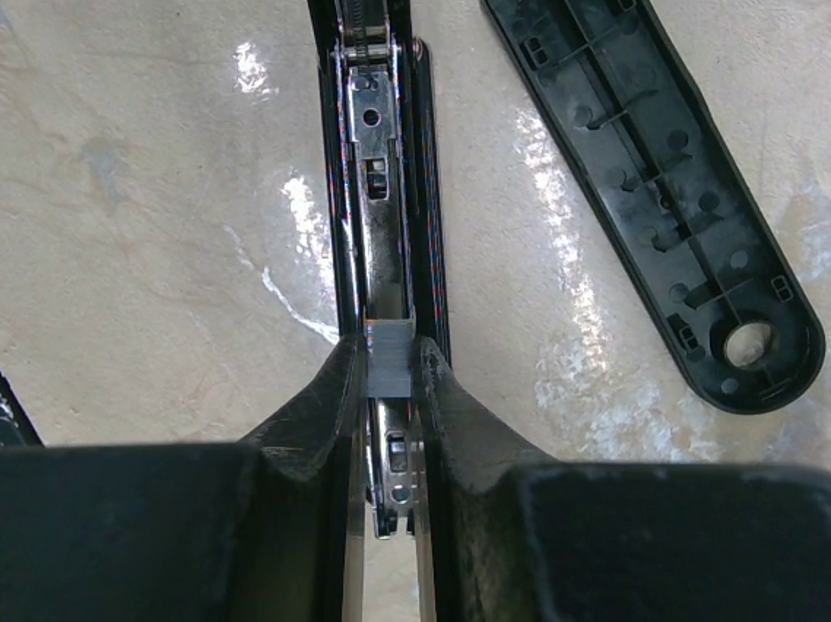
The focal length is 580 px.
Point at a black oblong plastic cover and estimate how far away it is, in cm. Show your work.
Location: (615, 95)
Opposite edges: (593, 205), (721, 137)
Span in the image = √((721 − 593)² + (205 − 137)²) = 145 px
Real span ≈ 3.9 cm
Depth = focal length × real span / span in the image = 580 × 3.9 / 145 = 15.6 cm
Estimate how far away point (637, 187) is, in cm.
16.9
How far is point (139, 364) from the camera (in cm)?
19.6
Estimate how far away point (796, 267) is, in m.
0.17
